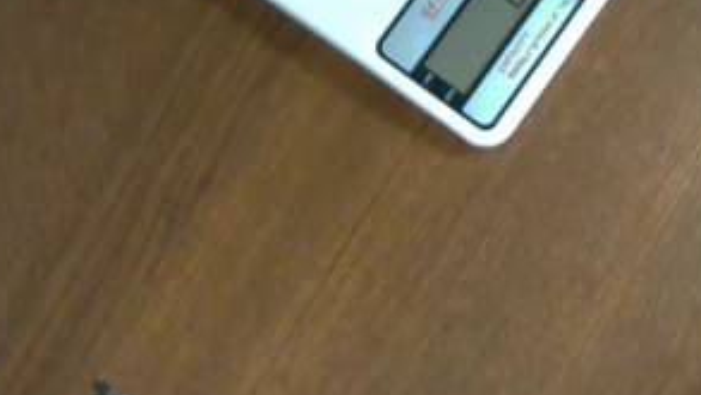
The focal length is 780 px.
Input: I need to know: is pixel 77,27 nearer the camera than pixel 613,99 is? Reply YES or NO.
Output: NO
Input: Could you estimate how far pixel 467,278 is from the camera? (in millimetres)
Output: About 312 millimetres
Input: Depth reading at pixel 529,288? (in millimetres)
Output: About 307 millimetres
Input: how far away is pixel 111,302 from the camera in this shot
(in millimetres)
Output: About 340 millimetres
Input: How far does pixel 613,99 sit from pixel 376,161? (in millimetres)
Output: About 101 millimetres
